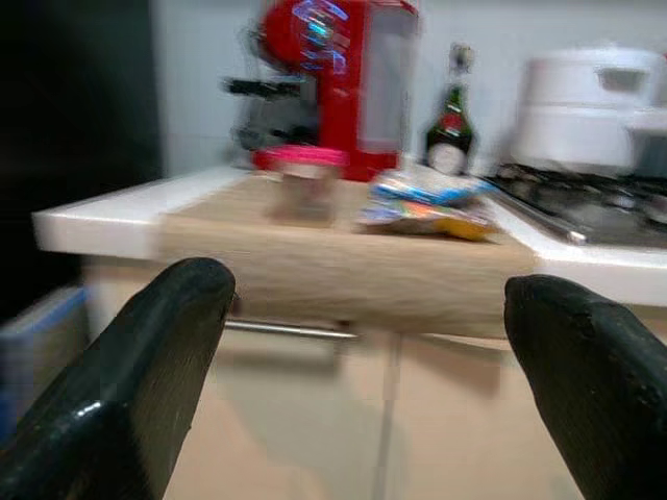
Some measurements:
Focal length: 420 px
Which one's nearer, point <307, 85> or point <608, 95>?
point <608, 95>

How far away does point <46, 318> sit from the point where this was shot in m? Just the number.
0.370

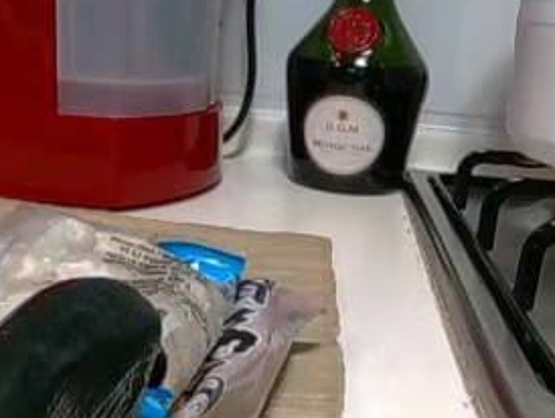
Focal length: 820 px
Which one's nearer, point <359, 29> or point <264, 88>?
point <359, 29>

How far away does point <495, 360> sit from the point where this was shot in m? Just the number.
0.268

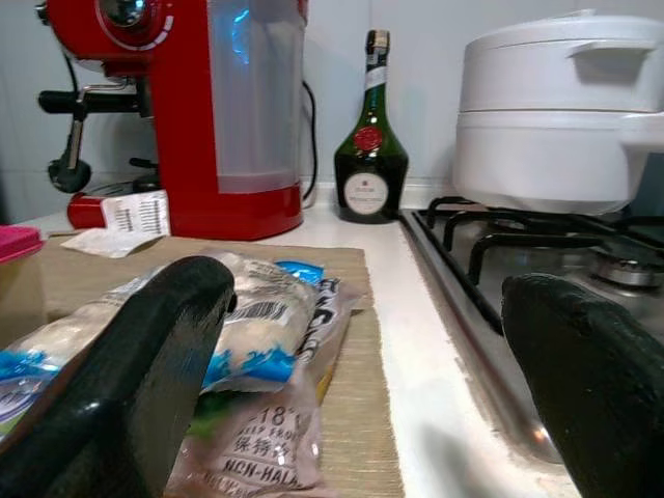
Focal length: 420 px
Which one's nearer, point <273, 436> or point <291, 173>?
point <273, 436>

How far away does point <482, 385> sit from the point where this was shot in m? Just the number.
0.198

